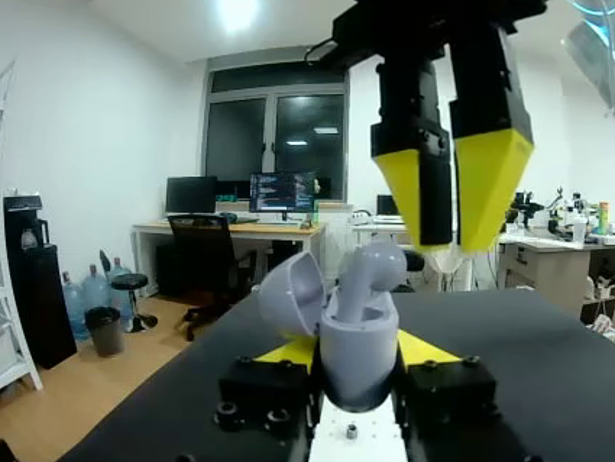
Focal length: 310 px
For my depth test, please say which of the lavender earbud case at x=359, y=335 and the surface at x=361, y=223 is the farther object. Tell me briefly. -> The surface at x=361, y=223, by depth.
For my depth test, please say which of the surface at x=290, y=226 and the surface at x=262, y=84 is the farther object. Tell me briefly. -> The surface at x=262, y=84, by depth.
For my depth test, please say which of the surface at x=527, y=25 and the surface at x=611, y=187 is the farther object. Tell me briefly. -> The surface at x=611, y=187, by depth.
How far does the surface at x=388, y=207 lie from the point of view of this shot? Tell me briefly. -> Around 2.63 m.
